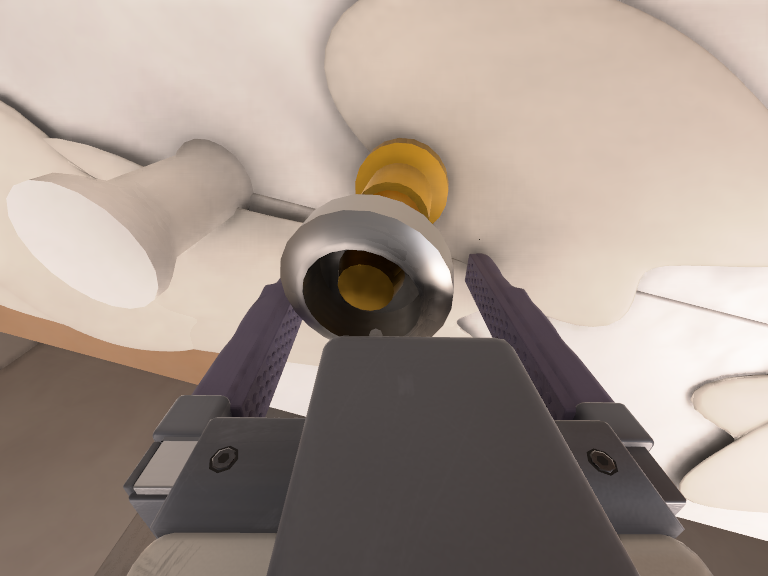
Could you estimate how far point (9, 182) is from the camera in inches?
7.60

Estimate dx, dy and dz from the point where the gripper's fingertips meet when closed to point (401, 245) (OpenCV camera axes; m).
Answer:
(0.000, 0.002, -0.097)

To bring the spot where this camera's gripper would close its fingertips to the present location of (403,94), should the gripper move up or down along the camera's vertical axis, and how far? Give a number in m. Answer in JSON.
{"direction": "up", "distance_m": 0.069}

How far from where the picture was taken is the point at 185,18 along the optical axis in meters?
0.137

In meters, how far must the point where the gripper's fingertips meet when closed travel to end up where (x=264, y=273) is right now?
0.089

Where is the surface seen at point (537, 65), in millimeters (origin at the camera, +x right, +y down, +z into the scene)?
(58, -83, 116)

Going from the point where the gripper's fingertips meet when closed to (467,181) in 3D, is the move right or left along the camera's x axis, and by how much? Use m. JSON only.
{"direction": "right", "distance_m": 0.035}

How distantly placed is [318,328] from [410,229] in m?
0.041

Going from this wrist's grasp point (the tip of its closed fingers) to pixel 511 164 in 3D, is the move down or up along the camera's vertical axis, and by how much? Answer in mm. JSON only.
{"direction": "up", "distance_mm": 43}

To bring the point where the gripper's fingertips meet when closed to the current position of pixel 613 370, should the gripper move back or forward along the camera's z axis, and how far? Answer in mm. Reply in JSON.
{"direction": "forward", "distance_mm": 46}

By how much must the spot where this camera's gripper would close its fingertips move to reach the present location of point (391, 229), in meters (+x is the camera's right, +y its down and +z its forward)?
(-0.003, -0.001, -0.098)

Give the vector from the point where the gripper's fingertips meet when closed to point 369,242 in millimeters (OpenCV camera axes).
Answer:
(-8, 2, -98)

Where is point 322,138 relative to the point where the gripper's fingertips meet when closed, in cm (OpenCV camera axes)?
(-3.6, -6.4, -1.1)

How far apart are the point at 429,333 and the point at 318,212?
44 millimetres

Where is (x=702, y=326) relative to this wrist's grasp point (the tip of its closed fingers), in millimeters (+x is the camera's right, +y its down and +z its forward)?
(183, 35, 14)

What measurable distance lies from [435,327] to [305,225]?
4.4cm

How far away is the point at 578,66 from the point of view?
0.114 meters

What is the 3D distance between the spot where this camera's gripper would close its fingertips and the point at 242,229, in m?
0.094

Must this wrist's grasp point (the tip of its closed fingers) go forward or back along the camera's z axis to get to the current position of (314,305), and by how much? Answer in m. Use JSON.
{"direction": "back", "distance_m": 0.079}

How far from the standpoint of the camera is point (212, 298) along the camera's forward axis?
8.85 inches
